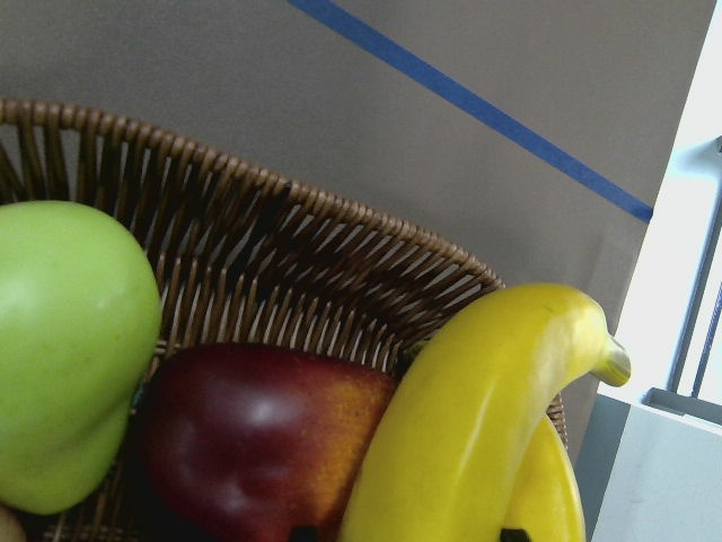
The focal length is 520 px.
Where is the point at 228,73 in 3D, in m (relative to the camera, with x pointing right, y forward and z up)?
(-0.050, 0.197, 0.074)

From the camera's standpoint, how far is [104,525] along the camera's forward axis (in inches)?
7.21

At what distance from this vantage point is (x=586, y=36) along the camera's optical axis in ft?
0.894

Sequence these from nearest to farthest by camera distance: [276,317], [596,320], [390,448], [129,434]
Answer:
[390,448]
[129,434]
[596,320]
[276,317]

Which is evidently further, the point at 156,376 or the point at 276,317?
the point at 276,317

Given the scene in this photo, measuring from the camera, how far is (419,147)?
0.235 metres

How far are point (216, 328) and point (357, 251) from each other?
0.199ft

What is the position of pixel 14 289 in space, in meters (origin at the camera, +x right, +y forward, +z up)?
(-0.075, 0.111, -0.004)

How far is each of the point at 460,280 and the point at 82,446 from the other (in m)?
0.139

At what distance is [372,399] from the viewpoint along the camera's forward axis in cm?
16.9

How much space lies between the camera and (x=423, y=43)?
0.232 meters

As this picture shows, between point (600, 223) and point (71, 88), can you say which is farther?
point (600, 223)

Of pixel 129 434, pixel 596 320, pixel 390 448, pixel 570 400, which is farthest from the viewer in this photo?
pixel 570 400

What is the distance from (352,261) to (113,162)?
0.087m

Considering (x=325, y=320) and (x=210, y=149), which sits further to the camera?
(x=325, y=320)

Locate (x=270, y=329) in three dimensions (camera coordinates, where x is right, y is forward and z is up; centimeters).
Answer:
(-3.6, 20.7, -2.4)

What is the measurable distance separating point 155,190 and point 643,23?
0.920 feet

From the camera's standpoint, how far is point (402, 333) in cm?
22.9

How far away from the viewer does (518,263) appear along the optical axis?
0.265 metres

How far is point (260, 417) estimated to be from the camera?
0.149 m

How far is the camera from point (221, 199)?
0.166 m

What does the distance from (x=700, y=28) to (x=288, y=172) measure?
27.7 cm

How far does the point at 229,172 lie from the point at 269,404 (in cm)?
7.0
